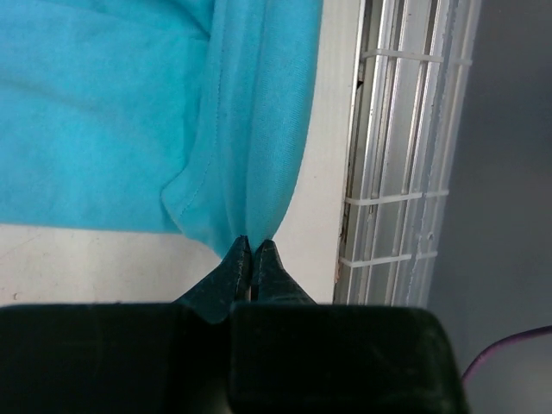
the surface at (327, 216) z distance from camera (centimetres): 23.1
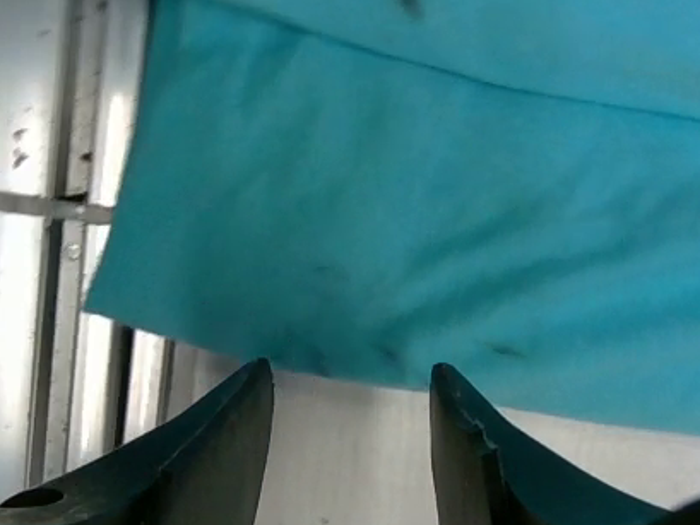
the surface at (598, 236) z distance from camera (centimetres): 17.4
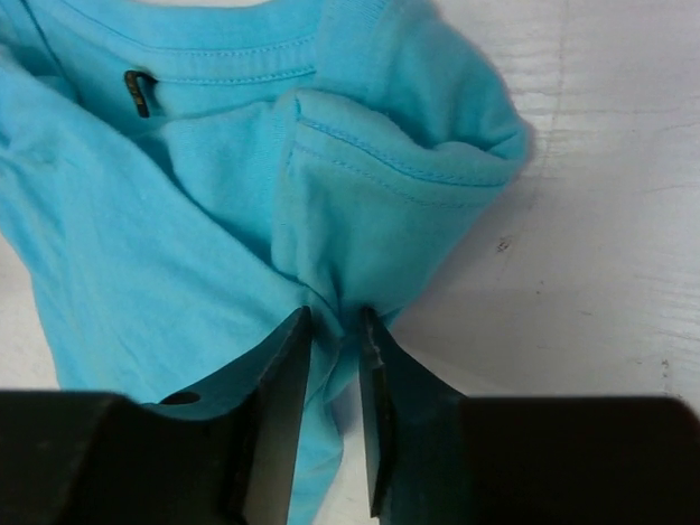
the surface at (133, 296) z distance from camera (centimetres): 18.6
